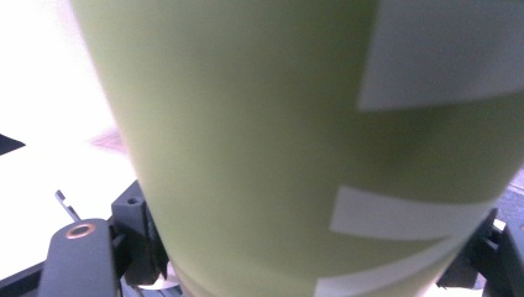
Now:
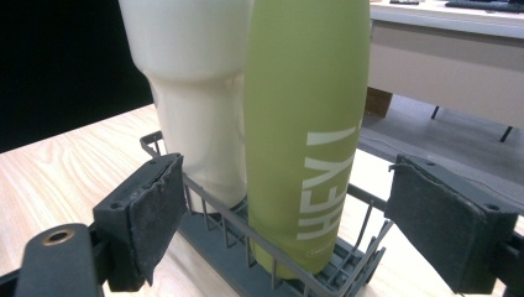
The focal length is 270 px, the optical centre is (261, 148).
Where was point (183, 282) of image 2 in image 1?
out of view
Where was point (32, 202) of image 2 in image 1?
out of view
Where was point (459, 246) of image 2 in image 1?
on the gripper
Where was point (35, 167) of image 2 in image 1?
out of view
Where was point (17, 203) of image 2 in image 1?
out of view
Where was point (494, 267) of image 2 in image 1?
on the gripper
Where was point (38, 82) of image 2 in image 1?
out of view
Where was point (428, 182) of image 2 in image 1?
on the gripper
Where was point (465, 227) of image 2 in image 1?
on the gripper
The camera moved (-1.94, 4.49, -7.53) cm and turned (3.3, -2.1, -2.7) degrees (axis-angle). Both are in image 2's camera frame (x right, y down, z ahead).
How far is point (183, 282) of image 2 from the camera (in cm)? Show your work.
In image 1: out of view, so can't triangulate
Estimated depth: about 25.4 cm
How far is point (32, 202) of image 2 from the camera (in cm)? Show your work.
In image 1: out of view, so can't triangulate
Estimated depth: about 33.6 cm
